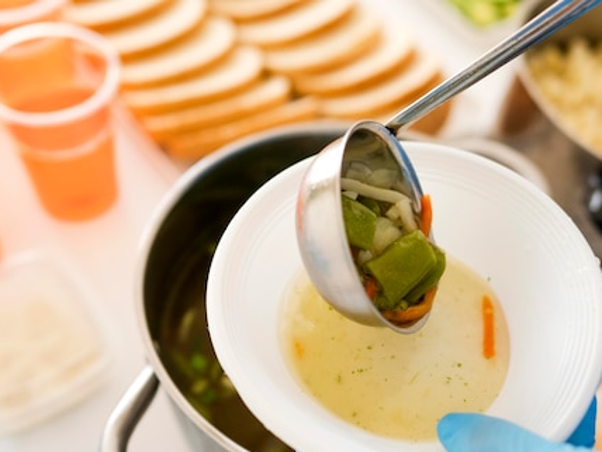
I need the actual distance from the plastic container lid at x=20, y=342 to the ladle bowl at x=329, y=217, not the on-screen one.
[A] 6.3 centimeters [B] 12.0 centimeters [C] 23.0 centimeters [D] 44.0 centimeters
C
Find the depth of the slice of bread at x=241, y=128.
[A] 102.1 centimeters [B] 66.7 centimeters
B
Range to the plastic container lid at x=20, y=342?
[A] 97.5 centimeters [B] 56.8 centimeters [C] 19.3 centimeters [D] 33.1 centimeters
B
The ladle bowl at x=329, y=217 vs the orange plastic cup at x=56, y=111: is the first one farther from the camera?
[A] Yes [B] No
B
